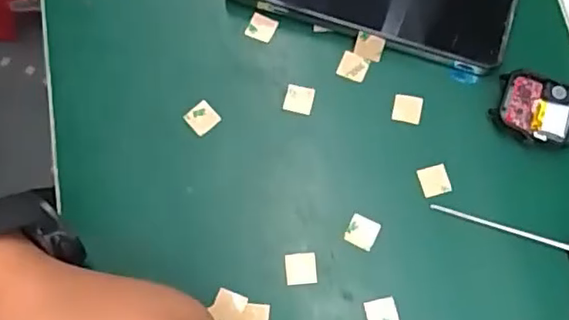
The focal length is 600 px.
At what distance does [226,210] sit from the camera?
31.6 cm

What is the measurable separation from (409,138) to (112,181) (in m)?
0.161

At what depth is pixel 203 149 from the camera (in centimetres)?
32.7

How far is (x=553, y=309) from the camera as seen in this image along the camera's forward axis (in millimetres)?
296

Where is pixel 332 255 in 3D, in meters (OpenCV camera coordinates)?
(0.025, 0.049, 0.309)

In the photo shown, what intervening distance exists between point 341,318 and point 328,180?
72 mm

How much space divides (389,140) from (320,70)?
0.056 m

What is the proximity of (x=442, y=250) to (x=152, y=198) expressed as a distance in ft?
0.507

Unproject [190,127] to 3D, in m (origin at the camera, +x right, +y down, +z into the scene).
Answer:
(-0.051, -0.018, 0.330)

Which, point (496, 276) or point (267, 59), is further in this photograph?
point (267, 59)

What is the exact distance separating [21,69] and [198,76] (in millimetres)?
927

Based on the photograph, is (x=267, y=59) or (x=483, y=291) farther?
(x=267, y=59)

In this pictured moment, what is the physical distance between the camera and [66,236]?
27.8 centimetres

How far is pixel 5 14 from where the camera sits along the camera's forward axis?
108.3cm

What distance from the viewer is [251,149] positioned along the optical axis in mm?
326

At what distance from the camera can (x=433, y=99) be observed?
33.0 cm

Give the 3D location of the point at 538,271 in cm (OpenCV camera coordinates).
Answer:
(13.0, 5.7, 30.2)

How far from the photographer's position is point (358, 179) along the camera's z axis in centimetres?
32.2

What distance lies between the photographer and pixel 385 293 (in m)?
0.303

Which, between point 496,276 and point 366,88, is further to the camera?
point 366,88
